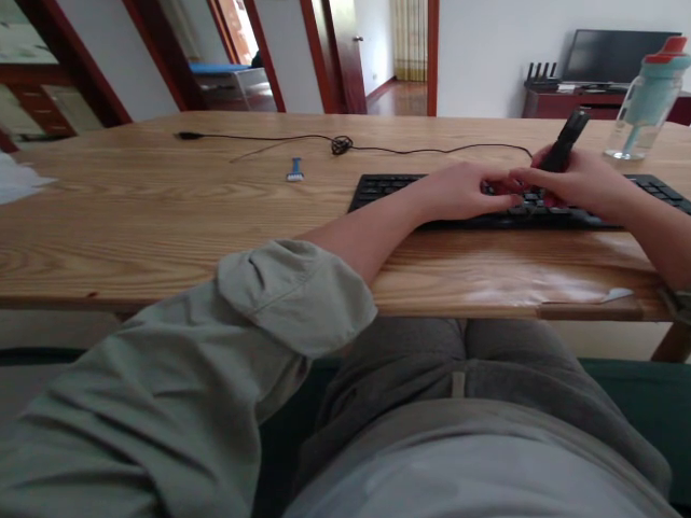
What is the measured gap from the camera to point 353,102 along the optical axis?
2.702 m

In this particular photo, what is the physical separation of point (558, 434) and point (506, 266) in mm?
214

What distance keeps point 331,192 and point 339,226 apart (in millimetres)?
199

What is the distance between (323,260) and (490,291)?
0.145m

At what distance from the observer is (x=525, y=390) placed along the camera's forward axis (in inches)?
15.78

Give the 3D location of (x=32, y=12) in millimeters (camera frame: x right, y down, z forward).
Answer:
(-1523, -1635, 1862)

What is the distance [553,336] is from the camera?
507mm

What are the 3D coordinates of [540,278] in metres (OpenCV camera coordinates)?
(0.173, 0.026, 0.275)

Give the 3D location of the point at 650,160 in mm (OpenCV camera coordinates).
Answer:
(526, -218, 437)

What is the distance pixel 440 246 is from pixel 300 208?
19.3cm

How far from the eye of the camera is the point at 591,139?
51.3cm

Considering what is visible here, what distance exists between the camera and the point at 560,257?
292 mm

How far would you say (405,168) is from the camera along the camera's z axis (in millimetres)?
501

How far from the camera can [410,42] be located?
4.537 meters

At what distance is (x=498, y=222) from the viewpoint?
1.142 feet

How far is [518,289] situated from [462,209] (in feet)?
0.349

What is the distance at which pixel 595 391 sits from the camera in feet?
1.345

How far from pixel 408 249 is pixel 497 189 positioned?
131mm
